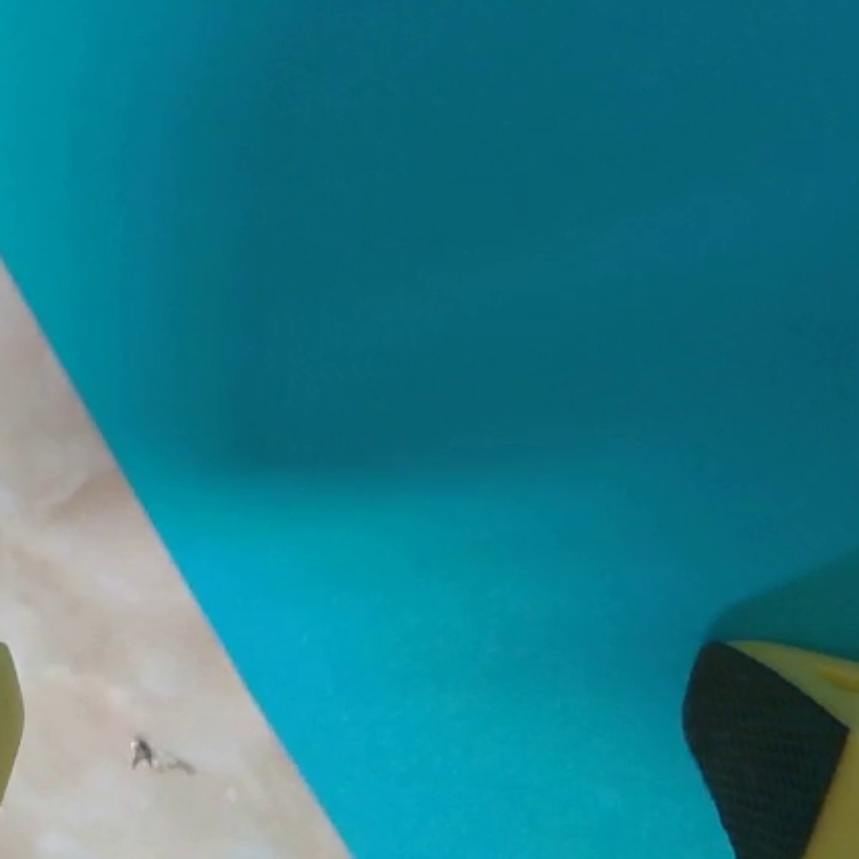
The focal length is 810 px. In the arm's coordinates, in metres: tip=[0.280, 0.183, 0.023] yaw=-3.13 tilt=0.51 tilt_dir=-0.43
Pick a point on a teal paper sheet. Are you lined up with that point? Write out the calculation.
Teal paper sheet: pixel (512, 256)
Where the gripper would land: (421, 618)
Gap right in the picture: about 0.011 m
Gap up in the picture: about 0.048 m
Picture right, in the arm's axes = (cos(yaw), sin(yaw)) = (cos(-3.13), sin(-3.13)) = (-1.000, -0.012)
Picture up, in the arm's axes = (-sin(yaw), cos(yaw)) = (0.012, -1.000)
Move = gap right * picture right + gap up * picture up = 0.011 * (-1.000, -0.012) + 0.048 * (0.012, -1.000) = (-0.010, -0.048) m
New position = tip + move = (0.280, 0.183) + (-0.010, -0.048) = (0.270, 0.135) m
Distance to move = sqrt((-0.010)^2 + (-0.048)^2) = 0.049 m
Lined up (within 0.02 m)? 0.049 >= 0.02, so no
